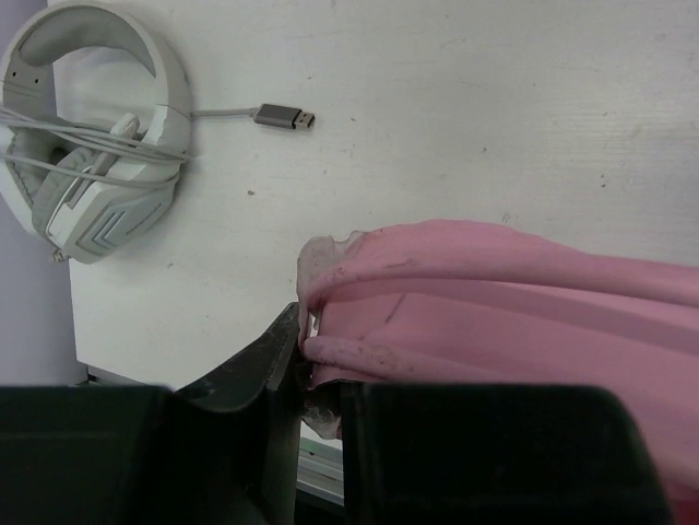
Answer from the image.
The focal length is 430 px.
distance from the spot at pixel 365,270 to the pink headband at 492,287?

2.8 centimeters

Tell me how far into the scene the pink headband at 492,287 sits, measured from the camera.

9.3 centimeters

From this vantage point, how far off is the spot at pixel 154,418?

3.8 centimeters

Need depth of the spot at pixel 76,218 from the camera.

31.3 centimeters

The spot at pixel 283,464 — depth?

8.9 centimeters

